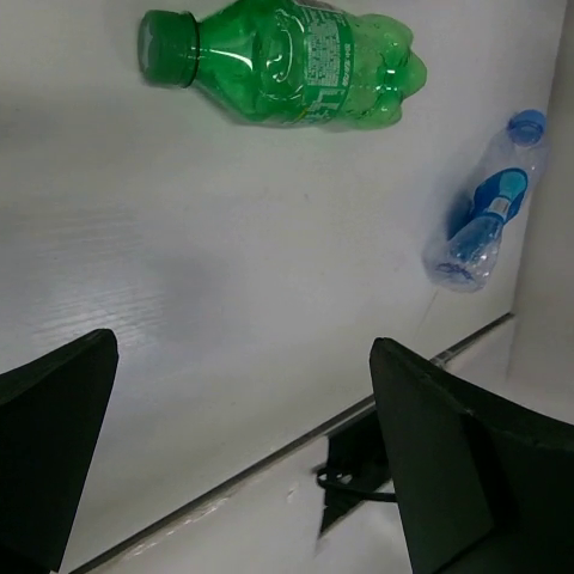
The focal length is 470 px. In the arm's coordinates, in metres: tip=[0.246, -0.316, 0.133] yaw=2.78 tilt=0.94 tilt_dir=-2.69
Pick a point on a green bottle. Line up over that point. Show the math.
Green bottle: at (276, 60)
Going straight down, the gripper lands at: (86, 279)
Gap right in the image ≈ 0.076 m
Gap up in the image ≈ 0.104 m
Image right, in the arm's axes = (cos(yaw), sin(yaw)) = (cos(2.78), sin(2.78)) = (-0.935, 0.354)
Image up, in the arm's axes = (-sin(yaw), cos(yaw)) = (-0.354, -0.935)
Move = gap right * image right + gap up * image up = 0.076 * (-0.935, 0.354) + 0.104 * (-0.354, -0.935) = (-0.108, -0.070) m
New position = tip + move = (0.246, -0.316) + (-0.108, -0.070) = (0.138, -0.386) m
Distance to move = sqrt((-0.108)^2 + (-0.070)^2) = 0.129 m
Lined up to begin with (within 0.02 m)? 0.129 >= 0.02, so no
